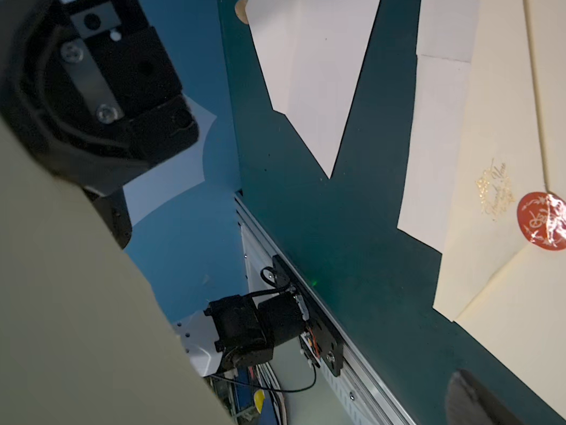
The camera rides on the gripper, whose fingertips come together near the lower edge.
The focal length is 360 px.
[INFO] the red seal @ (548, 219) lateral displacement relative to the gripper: 5.3 inches to the right
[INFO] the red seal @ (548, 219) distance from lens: 7.4 inches
